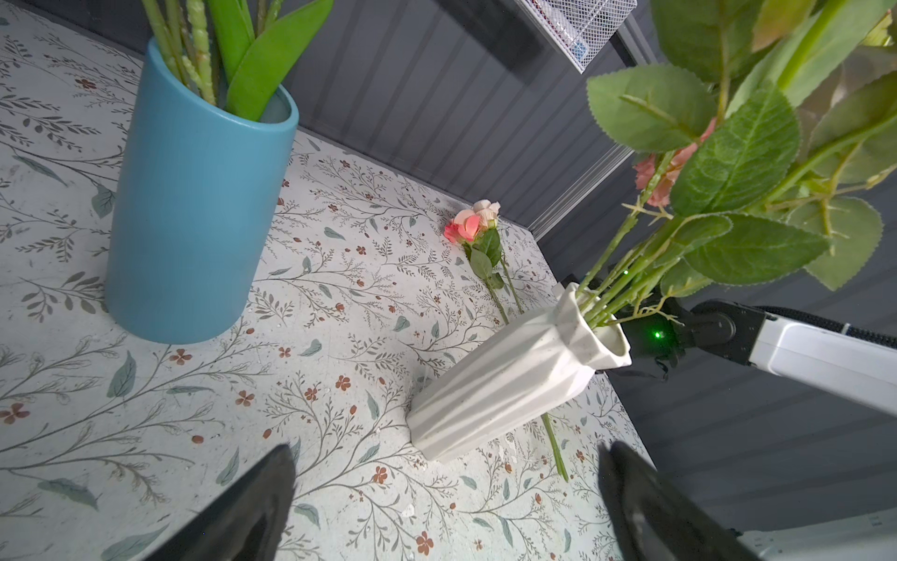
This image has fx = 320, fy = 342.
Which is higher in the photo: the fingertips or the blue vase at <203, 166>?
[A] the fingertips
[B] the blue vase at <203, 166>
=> B
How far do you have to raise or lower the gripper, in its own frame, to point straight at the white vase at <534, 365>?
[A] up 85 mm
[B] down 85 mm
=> B
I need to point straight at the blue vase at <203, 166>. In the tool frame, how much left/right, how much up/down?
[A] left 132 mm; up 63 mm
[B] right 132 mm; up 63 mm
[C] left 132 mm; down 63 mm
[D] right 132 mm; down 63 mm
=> A
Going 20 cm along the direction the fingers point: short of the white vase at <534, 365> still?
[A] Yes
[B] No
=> B
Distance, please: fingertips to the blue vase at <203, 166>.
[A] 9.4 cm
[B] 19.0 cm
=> B
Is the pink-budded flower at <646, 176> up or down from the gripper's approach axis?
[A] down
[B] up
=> B
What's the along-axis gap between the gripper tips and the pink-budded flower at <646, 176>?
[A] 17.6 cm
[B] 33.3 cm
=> A
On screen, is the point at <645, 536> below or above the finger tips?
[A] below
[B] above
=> A
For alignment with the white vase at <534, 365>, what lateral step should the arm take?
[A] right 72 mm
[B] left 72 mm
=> A
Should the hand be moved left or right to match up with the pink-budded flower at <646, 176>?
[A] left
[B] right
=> B
